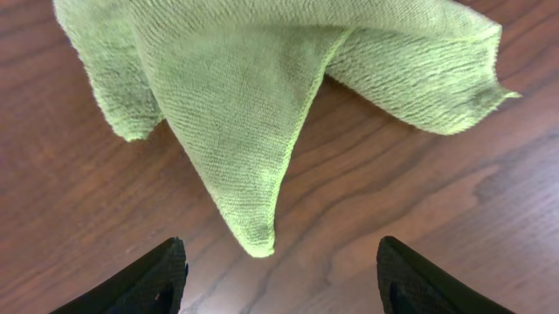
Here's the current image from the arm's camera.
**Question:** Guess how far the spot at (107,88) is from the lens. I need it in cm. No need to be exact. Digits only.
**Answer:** 15

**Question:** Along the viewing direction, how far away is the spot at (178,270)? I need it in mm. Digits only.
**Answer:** 91

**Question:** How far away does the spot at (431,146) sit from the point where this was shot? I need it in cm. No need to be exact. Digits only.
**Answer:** 17

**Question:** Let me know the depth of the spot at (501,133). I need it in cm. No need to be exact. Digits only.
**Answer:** 17

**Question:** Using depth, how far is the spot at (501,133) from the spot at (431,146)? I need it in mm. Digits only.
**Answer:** 44

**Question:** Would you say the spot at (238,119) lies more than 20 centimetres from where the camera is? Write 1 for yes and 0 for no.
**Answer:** 0

